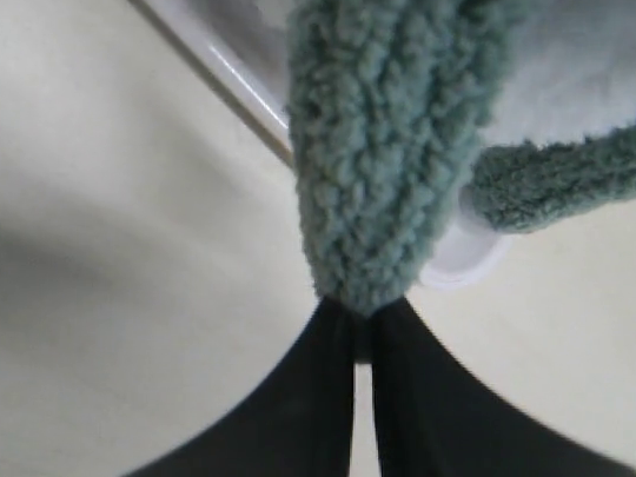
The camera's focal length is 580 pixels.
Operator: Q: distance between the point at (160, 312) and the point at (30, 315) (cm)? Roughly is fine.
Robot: ~3cm
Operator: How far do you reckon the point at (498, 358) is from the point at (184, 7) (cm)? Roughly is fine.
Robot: ~19cm
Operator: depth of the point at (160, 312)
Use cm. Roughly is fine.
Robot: ~17cm
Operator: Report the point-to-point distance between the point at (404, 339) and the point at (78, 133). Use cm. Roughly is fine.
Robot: ~10cm
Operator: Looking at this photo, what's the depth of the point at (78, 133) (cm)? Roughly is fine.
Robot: ~15cm
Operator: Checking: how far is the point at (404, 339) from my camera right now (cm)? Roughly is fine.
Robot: ~9cm
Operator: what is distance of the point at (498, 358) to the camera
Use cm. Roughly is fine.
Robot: ~25cm
